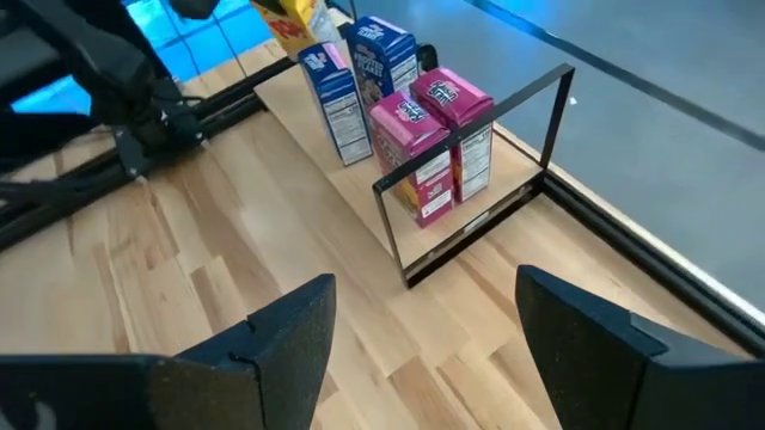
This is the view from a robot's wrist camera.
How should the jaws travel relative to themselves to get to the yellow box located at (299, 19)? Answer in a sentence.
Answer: The yellow box located at (299, 19) is 11.2cm to the left, 10.9cm up and 38.0cm forward.
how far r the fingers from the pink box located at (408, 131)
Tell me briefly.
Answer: Roughly 23.0cm.
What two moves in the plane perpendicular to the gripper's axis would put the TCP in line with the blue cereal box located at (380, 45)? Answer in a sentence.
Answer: In gripper coordinates, pointing the fingers straight at the blue cereal box located at (380, 45) calls for a shift of 2.1cm to the left and 7.9cm up.
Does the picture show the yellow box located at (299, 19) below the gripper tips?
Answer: No.
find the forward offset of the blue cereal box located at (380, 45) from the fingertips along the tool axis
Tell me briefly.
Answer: About 34.1cm along the axis.
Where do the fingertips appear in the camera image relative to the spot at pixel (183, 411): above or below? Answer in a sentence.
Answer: The fingertips appear above the spot at pixel (183, 411) in the camera image.
